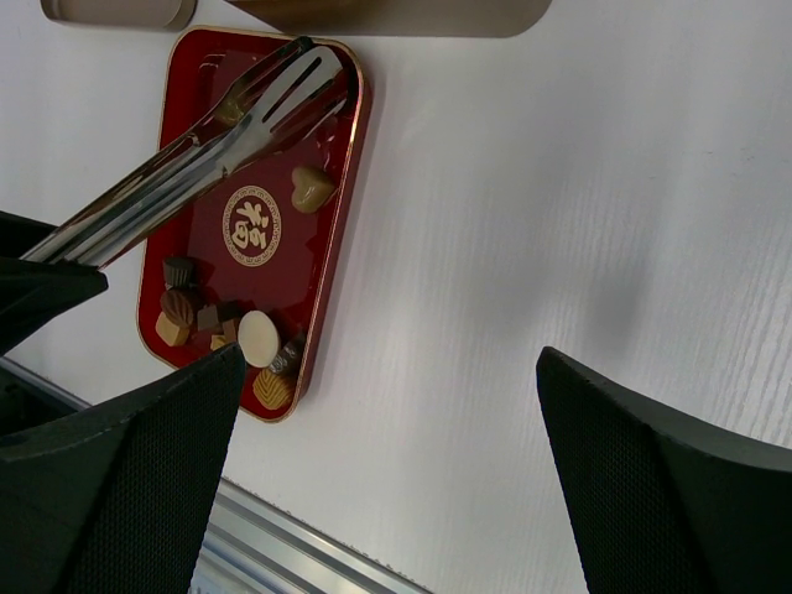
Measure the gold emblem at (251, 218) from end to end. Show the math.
Real size ≈ 5.5 cm
Endpoints: (251, 186), (251, 266)
Size in pixels = 266 − 186 = 80 px
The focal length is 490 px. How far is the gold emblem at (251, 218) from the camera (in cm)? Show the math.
Depth = focal length × real size / size in pixels = 490 × 5.5 / 80 = 33.7 cm
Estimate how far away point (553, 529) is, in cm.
25.5
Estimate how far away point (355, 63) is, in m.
0.27
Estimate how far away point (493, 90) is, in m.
0.25
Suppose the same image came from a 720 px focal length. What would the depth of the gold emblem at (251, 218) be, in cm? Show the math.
Depth = focal length × real size / size in pixels = 720 × 5.5 / 80 = 49.5 cm
